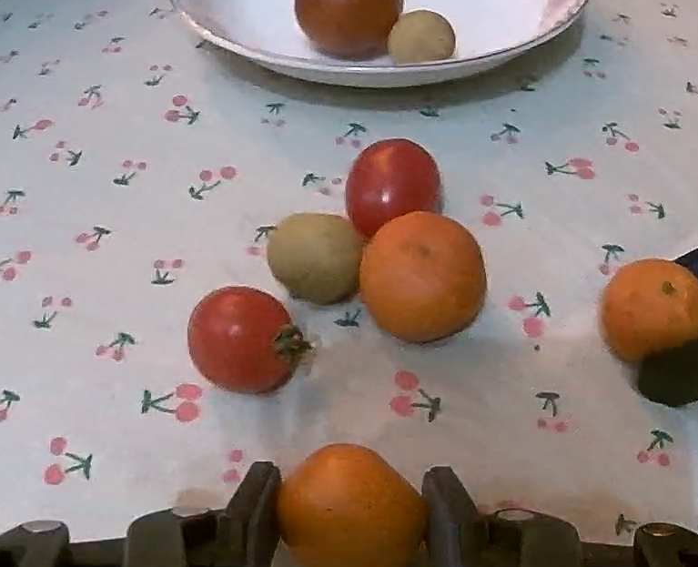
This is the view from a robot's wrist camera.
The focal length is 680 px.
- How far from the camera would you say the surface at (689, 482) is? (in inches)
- 6.4 inches
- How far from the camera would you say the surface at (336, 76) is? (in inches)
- 9.1 inches
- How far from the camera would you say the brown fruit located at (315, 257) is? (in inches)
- 7.5 inches
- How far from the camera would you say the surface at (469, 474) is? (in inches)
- 6.6 inches
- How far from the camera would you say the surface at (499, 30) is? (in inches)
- 10.8 inches
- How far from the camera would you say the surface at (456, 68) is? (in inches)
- 8.9 inches
